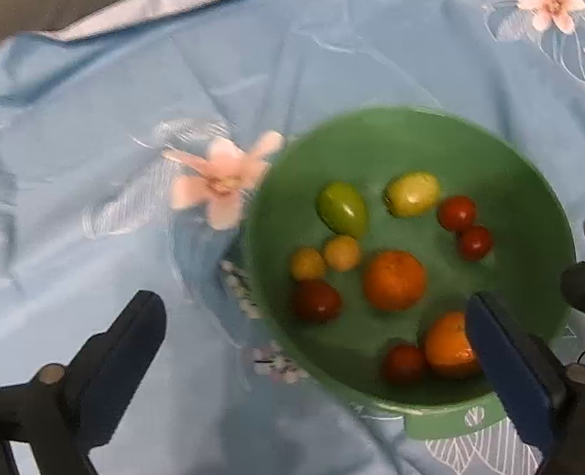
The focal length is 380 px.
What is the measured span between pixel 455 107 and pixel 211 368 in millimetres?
340

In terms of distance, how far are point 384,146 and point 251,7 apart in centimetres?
33.2

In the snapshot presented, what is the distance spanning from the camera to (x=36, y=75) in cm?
36.8

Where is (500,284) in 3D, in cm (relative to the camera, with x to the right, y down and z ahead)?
(15.7, 4.0, 25.2)

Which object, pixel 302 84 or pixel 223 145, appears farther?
pixel 302 84

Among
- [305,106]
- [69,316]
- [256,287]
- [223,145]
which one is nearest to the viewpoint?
[256,287]

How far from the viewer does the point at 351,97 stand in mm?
363

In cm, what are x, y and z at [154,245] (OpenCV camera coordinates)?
(-11.0, 0.8, 28.4)

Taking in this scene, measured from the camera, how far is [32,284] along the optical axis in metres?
0.260

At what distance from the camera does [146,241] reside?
0.285 m

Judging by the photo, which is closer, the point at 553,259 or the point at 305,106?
the point at 553,259

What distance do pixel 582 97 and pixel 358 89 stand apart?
30.9 centimetres

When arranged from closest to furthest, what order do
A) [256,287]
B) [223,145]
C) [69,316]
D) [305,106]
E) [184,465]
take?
[256,287], [184,465], [69,316], [223,145], [305,106]

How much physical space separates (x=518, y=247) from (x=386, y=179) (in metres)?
0.120

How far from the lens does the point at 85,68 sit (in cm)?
41.5

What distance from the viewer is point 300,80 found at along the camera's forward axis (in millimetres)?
362

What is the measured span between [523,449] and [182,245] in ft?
0.946

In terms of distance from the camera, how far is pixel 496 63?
392 mm

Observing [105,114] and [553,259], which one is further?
[105,114]

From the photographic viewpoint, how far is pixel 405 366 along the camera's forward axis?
21.9 centimetres

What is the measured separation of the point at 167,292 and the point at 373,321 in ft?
0.502

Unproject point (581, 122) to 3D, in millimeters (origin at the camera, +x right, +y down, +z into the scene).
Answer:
(354, -131, 342)

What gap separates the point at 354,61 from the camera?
391 millimetres
